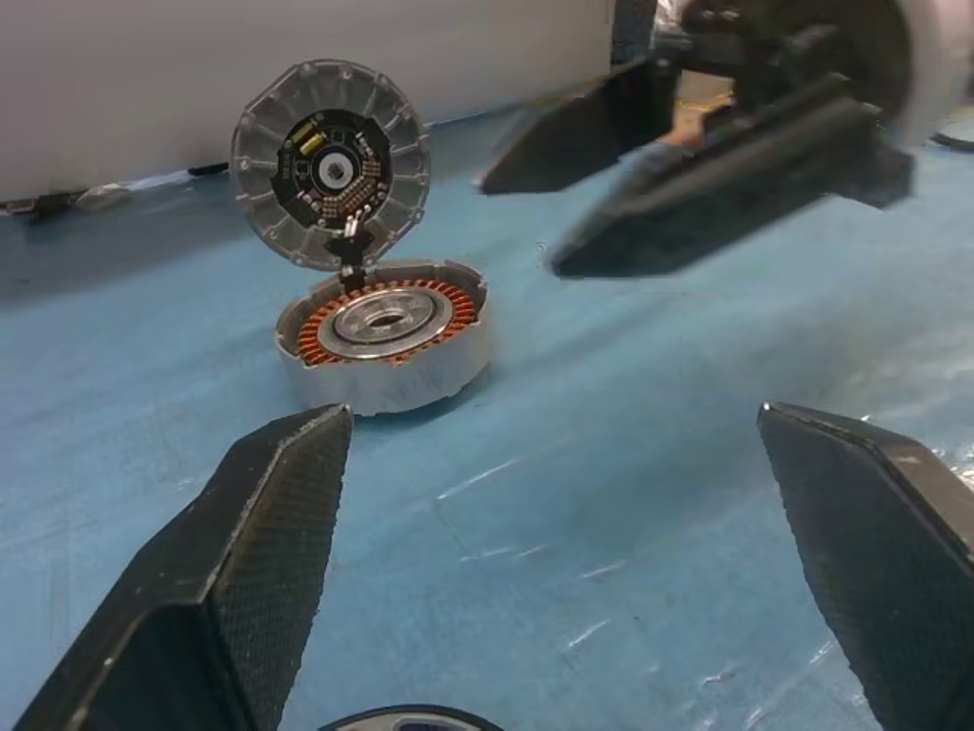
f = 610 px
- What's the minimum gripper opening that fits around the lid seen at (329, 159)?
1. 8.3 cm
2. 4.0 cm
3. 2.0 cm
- 1
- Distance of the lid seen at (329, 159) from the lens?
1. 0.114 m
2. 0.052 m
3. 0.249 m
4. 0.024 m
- 3
